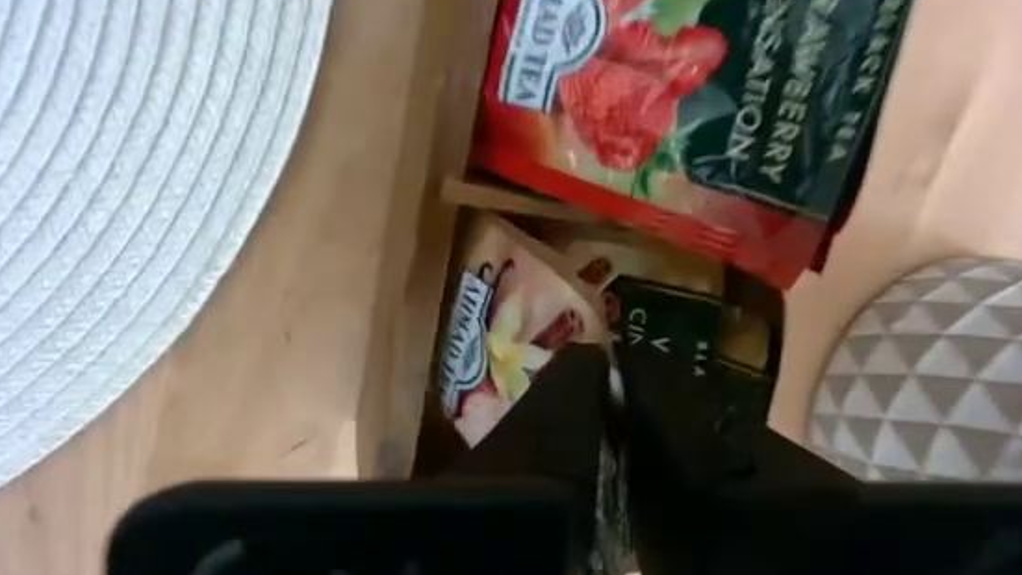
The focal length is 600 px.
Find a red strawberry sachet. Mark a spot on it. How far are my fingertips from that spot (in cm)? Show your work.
Where the fingertips would meet: pixel (607, 356), depth ≈ 10.9 cm
Red strawberry sachet: pixel (698, 36), depth ≈ 9.7 cm
Forward = object depth − fingertip depth = 9.7 − 10.9 = -1.2 cm
Right of the fingertips ≈ 1.4 cm
Down from the fingertips ≈ -5.4 cm
Distance = √(forward² + right² + down²) = √((-1.2)² + 1.4² + (-5.4)²) = 5.7 cm
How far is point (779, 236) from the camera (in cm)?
9.6
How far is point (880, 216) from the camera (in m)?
0.22
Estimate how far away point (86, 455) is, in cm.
15.1
